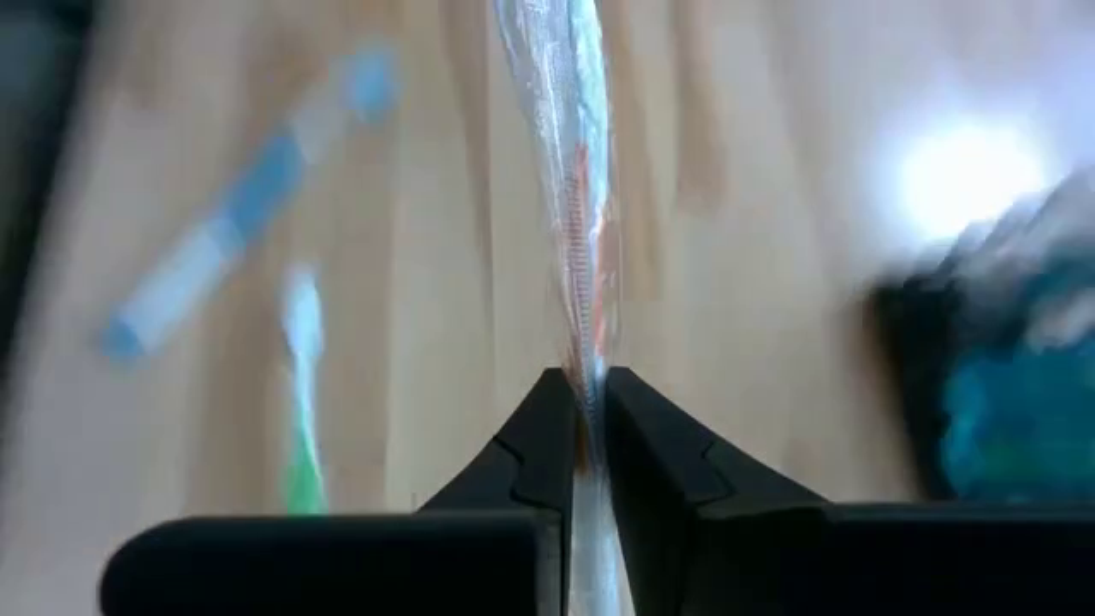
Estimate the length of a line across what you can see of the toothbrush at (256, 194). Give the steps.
Real span ≈ 19.3 cm
Endpoints: (105, 351), (389, 57)
Span in the image = √((389 − 105)² + (351 − 57)²) = 409 px
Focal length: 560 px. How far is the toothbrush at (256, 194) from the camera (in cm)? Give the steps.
Distance from the camera = focal length × real span ÷ span in the image = 560 × 19.3 ÷ 409 = 26.4 cm
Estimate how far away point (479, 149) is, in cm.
28.8
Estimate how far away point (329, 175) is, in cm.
26.8
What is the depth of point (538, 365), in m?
0.25
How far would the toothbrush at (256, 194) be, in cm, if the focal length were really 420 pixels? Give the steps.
Distance from the camera = focal length × real span ÷ span in the image = 420 × 19.3 ÷ 409 = 19.8 cm
